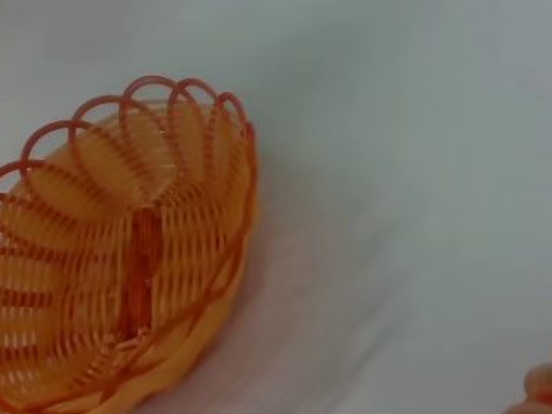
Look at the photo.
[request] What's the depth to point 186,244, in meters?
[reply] 0.393m
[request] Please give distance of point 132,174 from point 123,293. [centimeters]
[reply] 6.7cm
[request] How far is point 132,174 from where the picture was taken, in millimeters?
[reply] 432mm
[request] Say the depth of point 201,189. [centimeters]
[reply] 41.3cm
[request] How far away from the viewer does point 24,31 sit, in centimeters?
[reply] 66.9cm
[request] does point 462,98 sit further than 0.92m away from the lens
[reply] nope
